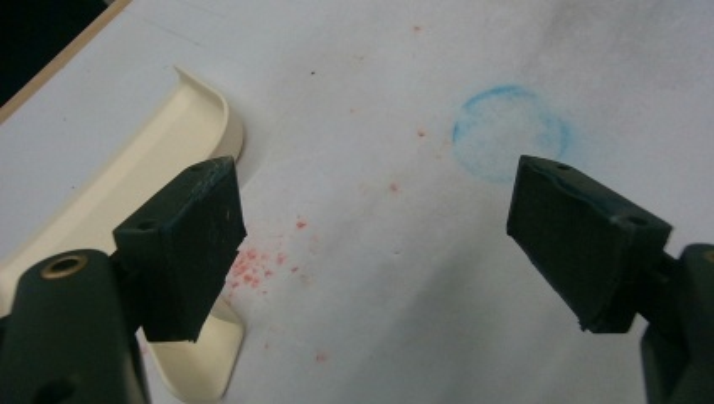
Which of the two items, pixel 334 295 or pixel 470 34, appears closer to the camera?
pixel 334 295

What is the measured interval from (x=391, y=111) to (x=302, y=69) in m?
0.07

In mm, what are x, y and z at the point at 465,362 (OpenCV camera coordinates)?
(37, 54, 123)

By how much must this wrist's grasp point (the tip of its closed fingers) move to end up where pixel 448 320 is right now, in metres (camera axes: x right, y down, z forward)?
(0.028, 0.047, 0.023)

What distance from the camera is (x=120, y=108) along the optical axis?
0.28 meters

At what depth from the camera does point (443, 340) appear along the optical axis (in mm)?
129

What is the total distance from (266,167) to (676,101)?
17.9 centimetres

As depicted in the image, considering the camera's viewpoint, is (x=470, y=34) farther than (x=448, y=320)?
Yes

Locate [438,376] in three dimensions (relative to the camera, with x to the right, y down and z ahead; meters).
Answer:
(0.028, 0.059, 0.124)

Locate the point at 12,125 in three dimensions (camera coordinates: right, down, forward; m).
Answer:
(-0.309, -0.069, 0.325)

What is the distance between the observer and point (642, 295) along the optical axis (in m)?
0.07

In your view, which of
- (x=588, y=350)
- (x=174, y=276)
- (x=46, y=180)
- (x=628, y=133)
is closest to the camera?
(x=174, y=276)

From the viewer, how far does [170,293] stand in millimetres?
73

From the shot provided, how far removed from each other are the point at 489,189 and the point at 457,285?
0.04 m

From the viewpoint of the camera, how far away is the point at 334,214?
0.17 meters

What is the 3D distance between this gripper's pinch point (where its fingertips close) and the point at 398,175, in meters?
0.06

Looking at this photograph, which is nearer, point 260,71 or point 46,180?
point 260,71

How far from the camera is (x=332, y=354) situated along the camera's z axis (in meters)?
0.14

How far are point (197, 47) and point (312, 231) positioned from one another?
0.20 metres

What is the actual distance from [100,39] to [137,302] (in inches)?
15.03

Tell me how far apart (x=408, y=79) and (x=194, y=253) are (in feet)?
0.47

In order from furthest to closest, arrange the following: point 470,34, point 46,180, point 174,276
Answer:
point 46,180, point 470,34, point 174,276

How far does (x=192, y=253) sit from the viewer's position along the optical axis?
0.08 metres

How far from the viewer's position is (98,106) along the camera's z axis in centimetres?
28.9

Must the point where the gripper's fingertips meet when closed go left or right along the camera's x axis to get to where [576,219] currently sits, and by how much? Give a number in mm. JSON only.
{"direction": "right", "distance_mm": 42}

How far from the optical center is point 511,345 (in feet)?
0.40

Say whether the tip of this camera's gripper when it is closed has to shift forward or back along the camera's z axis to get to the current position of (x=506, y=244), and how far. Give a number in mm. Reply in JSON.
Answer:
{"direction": "forward", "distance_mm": 28}
